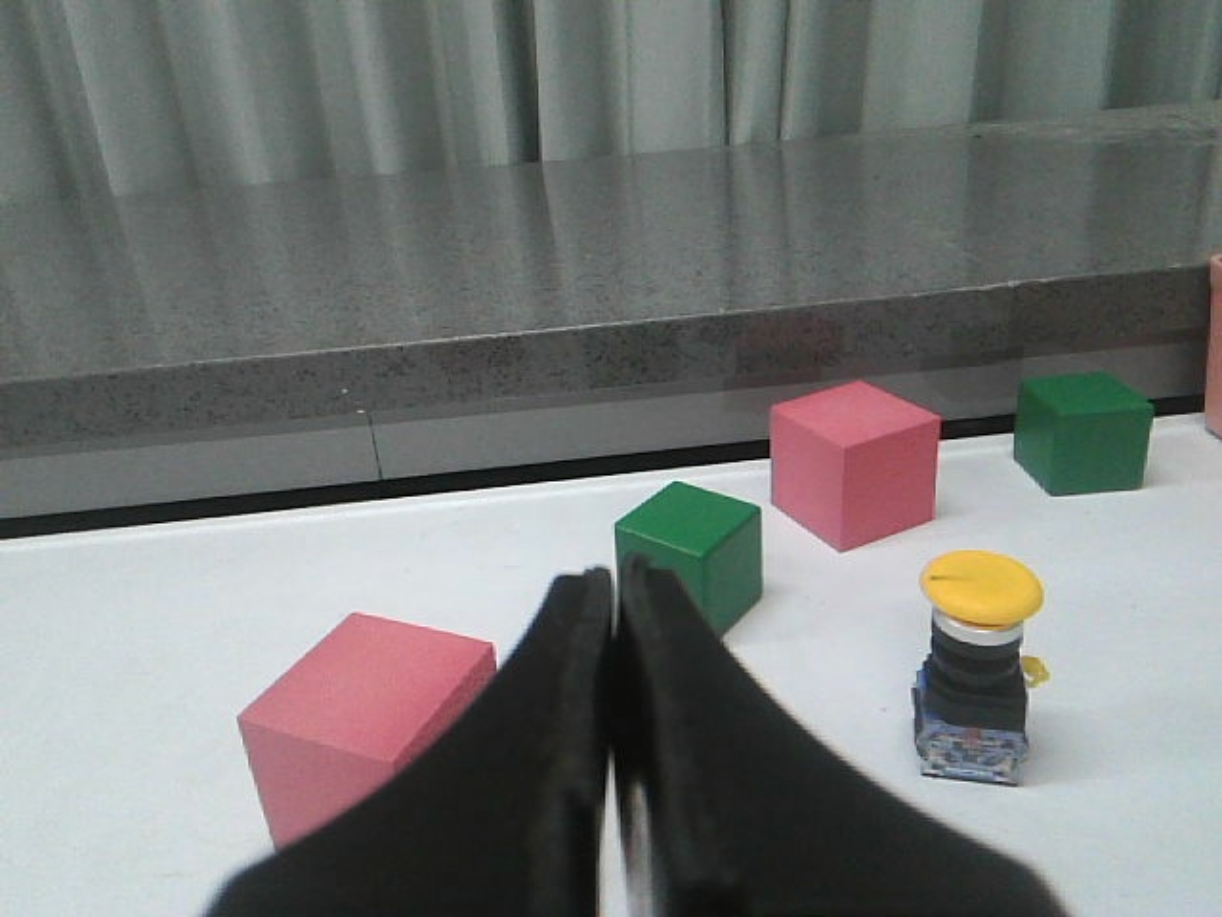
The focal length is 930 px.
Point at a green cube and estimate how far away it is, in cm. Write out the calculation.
Position in the image: (697, 533)
Opposite edges: (641, 503), (761, 586)
Span in the image = √((761 − 641)² + (586 − 503)²) = 146 px
True span ≈ 6.7 cm
Depth = focal length × true span ÷ span in the image = 930 × 6.7 ÷ 146 = 42.7 cm
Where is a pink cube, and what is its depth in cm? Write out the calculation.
Position in the image: (854, 447)
Opposite edges: (772, 466), (934, 466)
Span in the image = 934 − 772 = 162 px
True span ≈ 8.1 cm
Depth = focal length × true span ÷ span in the image = 930 × 8.1 ÷ 162 = 46.5 cm
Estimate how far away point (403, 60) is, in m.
1.095
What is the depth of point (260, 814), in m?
0.346
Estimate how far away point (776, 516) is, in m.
0.505
